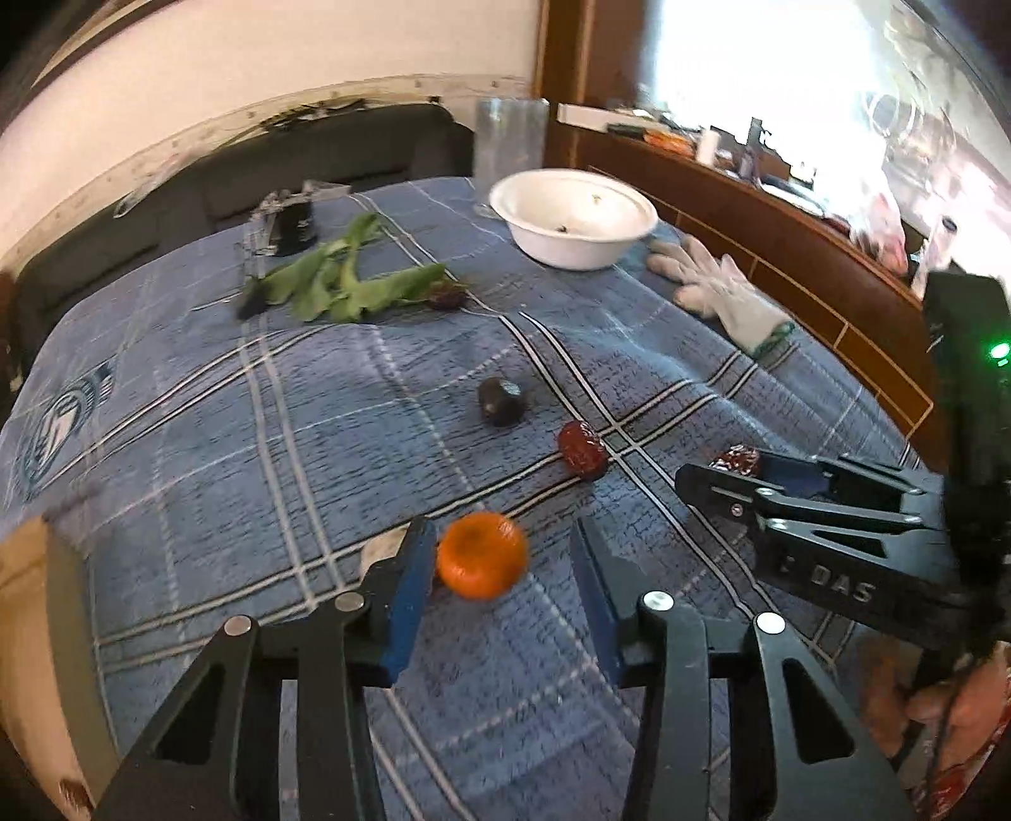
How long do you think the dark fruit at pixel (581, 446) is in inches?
About 1.1 in
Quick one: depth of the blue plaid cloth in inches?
About 6.4 in
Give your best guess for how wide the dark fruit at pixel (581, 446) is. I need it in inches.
About 0.7 in
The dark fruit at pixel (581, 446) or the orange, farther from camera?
The dark fruit
